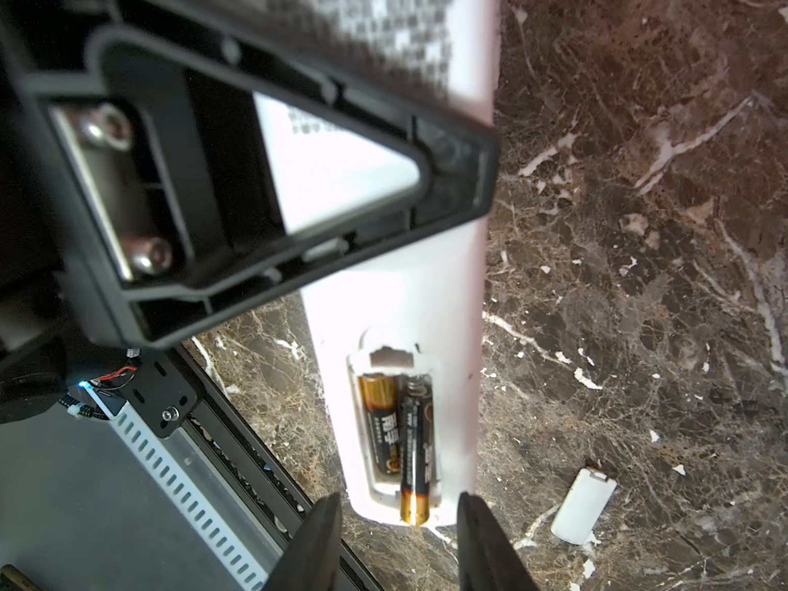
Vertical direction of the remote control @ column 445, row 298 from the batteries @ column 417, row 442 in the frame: up
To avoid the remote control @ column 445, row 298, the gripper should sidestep left.
